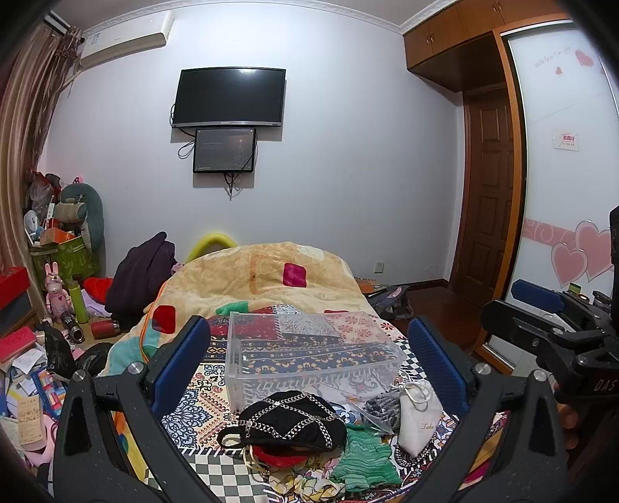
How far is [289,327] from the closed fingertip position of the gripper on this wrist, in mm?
314

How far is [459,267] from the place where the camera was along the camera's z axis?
2.01 metres

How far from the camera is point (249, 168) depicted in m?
1.42

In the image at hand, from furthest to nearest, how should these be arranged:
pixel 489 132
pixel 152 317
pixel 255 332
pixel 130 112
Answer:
pixel 489 132, pixel 130 112, pixel 152 317, pixel 255 332

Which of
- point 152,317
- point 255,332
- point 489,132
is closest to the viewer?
point 255,332

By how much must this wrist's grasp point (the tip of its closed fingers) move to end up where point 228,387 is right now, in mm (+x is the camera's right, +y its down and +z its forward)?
(-101, 135, 115)

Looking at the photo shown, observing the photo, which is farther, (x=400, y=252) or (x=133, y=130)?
(x=400, y=252)

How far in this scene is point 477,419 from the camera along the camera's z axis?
4.2 centimetres

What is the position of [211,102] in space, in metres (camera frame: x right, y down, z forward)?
(-0.635, -0.946, 1.220)

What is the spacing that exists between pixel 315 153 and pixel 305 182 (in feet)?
0.70

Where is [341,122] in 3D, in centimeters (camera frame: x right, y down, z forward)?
(22.7, -93.0, 155.1)

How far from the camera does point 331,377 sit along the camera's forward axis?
11.02 inches

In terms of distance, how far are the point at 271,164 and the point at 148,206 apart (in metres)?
0.92

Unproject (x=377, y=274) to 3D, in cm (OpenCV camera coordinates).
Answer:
(57.5, 20.6, 197.8)

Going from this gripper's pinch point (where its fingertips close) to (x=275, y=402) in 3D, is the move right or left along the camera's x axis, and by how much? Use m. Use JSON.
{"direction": "left", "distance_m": 0.041}

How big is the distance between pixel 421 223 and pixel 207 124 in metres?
1.88

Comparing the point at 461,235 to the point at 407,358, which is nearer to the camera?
the point at 407,358

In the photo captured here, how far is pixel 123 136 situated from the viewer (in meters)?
1.15

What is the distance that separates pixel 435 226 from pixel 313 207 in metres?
1.21

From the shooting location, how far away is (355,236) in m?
1.82

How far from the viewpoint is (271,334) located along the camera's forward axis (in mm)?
419

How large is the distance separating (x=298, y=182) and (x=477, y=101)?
6.259 feet

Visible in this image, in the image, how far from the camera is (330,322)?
0.44 m

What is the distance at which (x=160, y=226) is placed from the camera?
1.42m

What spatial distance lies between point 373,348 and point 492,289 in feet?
6.12

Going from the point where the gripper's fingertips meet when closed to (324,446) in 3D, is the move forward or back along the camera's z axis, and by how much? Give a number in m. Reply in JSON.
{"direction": "forward", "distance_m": 0.048}

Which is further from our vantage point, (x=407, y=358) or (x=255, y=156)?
(x=255, y=156)
